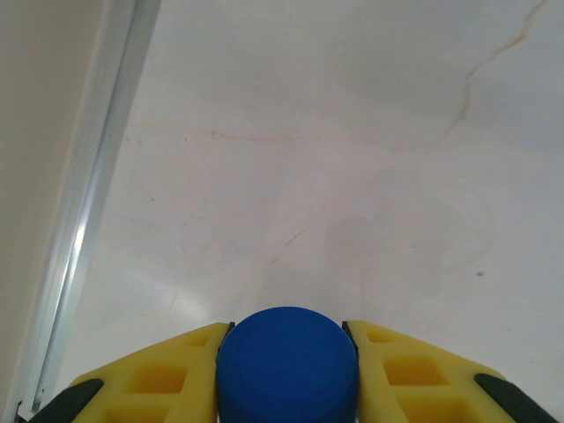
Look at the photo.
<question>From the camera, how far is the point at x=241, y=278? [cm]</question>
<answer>The camera is 20.2 centimeters from the point at x=241, y=278.</answer>
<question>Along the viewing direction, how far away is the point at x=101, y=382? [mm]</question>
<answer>It's about 62 millimeters away.</answer>
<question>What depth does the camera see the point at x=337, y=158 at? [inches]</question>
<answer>It's roughly 7.1 inches from the lens.</answer>
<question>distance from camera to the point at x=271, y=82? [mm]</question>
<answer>Somewhere near 188 millimeters.</answer>
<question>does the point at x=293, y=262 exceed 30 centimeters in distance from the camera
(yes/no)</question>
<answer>No.</answer>
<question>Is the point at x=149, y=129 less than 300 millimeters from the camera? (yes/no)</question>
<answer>Yes.</answer>
